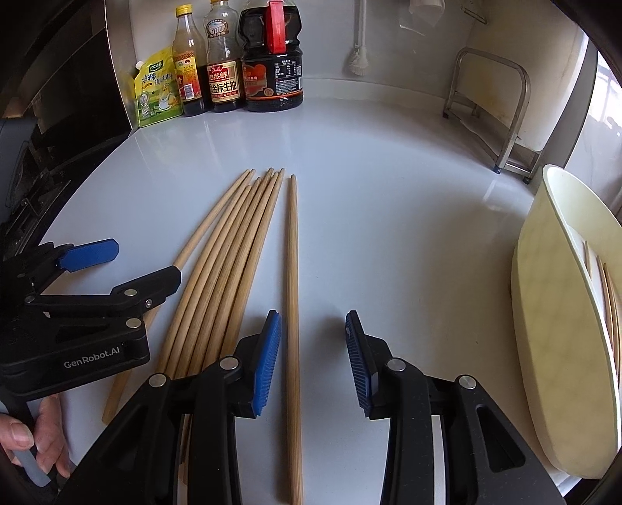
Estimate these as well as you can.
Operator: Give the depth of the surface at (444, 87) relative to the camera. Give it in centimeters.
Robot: Approximately 32.3 centimeters.
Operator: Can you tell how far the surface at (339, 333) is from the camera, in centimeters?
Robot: Its depth is about 12.8 centimeters.
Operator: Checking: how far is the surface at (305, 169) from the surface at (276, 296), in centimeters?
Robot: Roughly 13.8 centimeters in a straight line.
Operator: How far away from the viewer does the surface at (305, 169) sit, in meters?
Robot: Roughly 0.220 meters.
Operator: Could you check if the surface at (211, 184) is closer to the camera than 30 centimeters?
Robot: Yes.
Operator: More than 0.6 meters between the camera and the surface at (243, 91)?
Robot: No.
